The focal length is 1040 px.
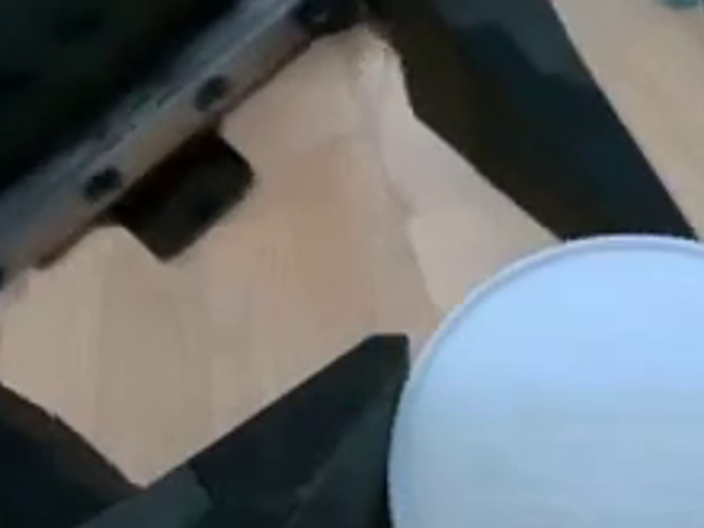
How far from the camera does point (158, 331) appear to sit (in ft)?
1.530

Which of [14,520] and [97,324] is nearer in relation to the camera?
[14,520]

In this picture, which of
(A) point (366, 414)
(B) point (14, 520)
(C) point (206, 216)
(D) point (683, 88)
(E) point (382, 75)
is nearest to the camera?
(A) point (366, 414)

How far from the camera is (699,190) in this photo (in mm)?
354

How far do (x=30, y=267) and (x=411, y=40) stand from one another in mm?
63

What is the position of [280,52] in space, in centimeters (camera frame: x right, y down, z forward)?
(-1.0, -3.2, 15.7)

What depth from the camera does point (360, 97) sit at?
56.9 cm

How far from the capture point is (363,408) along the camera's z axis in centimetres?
8.7

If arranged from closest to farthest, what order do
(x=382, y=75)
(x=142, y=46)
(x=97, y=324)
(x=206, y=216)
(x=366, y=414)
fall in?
1. (x=366, y=414)
2. (x=142, y=46)
3. (x=206, y=216)
4. (x=97, y=324)
5. (x=382, y=75)

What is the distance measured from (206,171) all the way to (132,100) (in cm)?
2.3

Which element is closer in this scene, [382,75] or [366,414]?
[366,414]

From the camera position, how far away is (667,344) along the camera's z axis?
0.092 metres

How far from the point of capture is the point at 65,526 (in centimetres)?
12.7

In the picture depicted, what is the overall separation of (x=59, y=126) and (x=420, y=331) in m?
0.275

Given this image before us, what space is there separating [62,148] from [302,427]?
83mm

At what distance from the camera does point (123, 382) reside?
447 millimetres

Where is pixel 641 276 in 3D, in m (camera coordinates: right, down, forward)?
(0.027, 0.001, 0.095)

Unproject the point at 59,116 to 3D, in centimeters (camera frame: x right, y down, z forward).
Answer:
(-3.9, -2.0, 14.7)

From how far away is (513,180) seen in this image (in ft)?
0.491

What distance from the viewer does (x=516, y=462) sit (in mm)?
91

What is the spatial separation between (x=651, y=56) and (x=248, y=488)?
393 millimetres

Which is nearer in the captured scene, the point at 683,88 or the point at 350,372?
the point at 350,372
